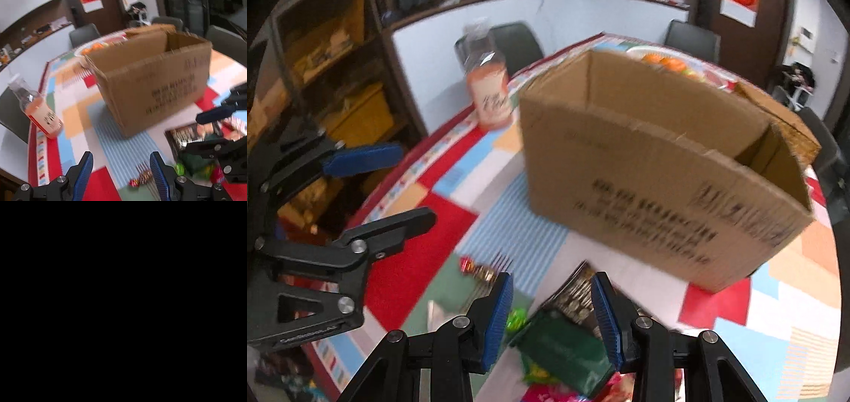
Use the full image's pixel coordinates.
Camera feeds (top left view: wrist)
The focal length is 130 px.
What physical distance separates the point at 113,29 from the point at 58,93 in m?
2.282

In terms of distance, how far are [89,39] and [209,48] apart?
5.285 feet

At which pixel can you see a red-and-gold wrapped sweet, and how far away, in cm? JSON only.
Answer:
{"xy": [140, 179], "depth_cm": 18.3}

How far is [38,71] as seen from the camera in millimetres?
1660

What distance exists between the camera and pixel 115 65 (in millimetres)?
314

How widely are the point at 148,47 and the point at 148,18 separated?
2134 mm

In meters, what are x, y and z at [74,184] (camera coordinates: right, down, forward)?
(-0.032, 0.053, 0.067)

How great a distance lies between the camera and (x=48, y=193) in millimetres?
52

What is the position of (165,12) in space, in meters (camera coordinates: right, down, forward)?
(0.645, -1.393, 1.623)

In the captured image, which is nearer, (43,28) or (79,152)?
(79,152)

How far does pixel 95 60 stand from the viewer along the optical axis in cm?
28.7

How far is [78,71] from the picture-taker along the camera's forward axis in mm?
600

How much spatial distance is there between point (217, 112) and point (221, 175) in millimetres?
113

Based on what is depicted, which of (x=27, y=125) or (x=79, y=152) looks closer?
(x=79, y=152)

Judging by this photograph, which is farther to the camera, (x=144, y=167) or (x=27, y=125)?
(x=27, y=125)

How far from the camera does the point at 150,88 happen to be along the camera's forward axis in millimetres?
203

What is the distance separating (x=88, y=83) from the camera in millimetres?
477

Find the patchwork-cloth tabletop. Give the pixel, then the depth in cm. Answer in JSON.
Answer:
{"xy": [80, 108], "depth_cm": 37.7}

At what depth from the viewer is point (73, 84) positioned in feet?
1.660
